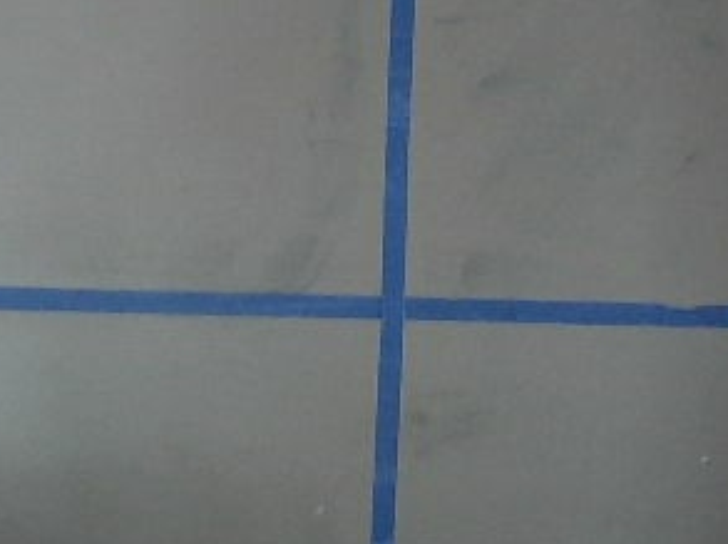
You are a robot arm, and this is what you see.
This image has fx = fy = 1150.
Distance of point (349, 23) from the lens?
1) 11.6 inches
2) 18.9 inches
2)
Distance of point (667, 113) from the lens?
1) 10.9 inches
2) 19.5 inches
2)
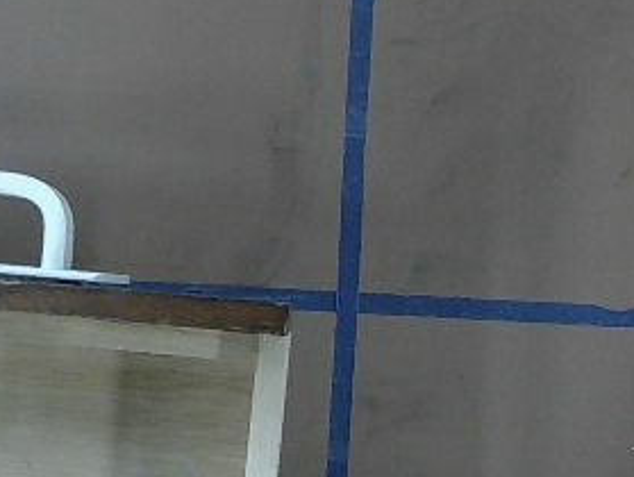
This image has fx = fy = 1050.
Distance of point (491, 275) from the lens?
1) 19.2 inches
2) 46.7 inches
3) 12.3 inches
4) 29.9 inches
1)
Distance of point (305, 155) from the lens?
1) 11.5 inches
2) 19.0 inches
2)
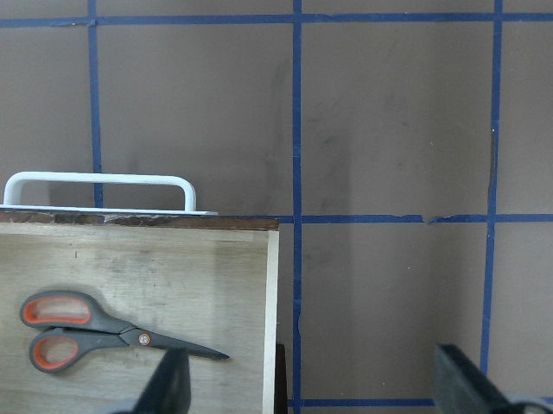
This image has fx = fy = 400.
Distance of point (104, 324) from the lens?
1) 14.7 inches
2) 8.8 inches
1)
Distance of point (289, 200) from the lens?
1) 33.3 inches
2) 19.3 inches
2)
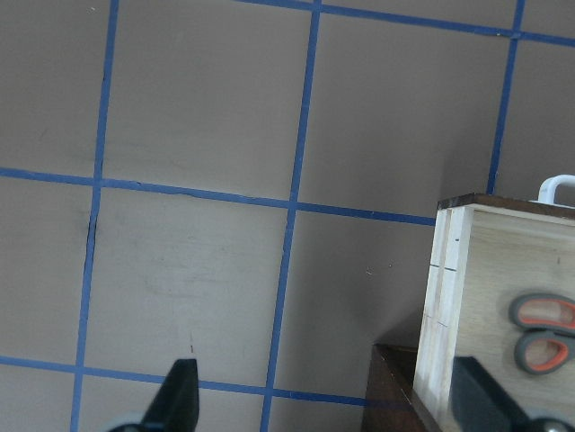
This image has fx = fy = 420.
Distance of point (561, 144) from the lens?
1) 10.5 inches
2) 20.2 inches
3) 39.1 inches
2)
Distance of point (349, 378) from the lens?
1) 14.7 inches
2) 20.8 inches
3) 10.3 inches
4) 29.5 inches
2)
